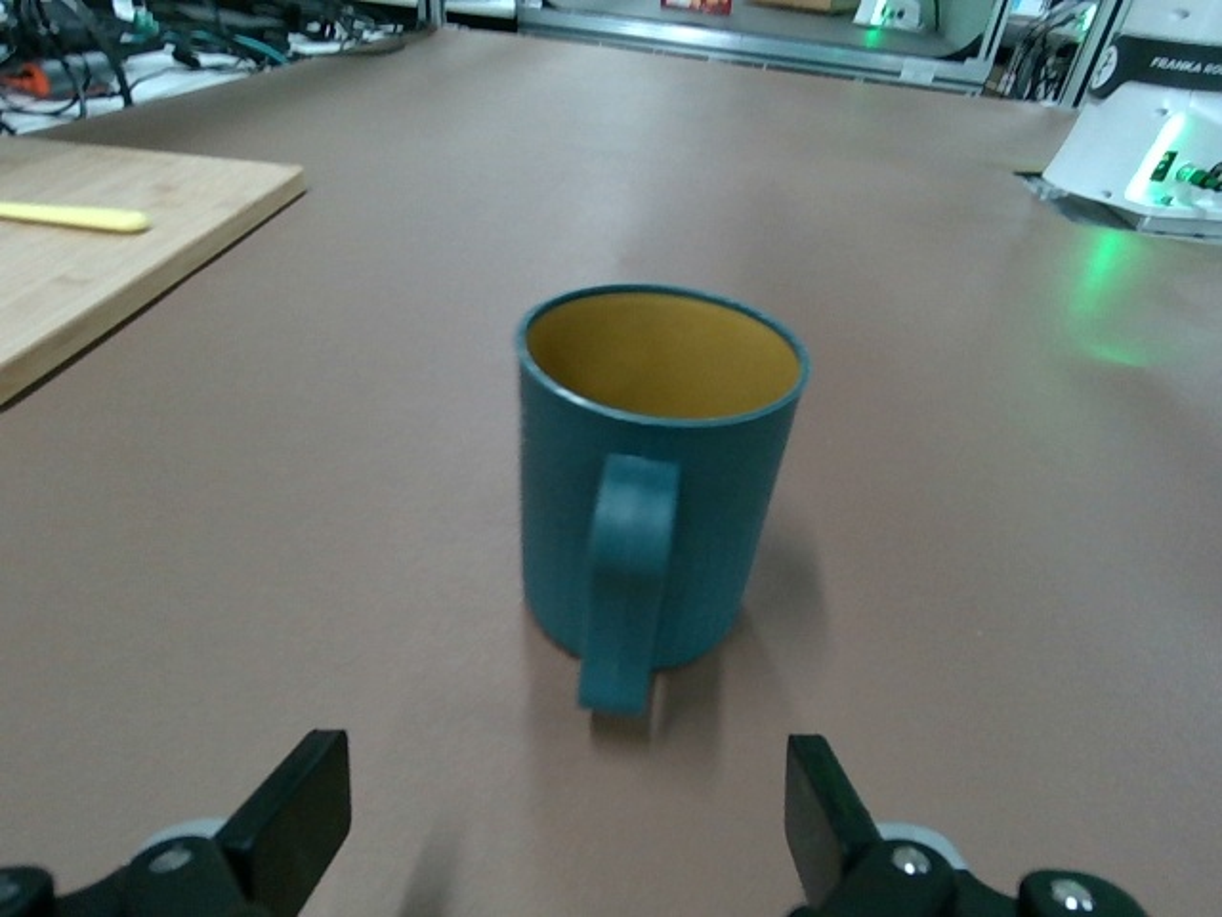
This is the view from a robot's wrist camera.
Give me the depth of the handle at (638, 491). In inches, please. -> 6.6
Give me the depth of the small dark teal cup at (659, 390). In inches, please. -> 9.7
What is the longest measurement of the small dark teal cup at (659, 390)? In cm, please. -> 11.8
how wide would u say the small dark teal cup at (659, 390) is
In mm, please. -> 70
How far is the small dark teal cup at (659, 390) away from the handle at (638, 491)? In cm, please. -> 8.6
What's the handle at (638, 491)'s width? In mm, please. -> 16
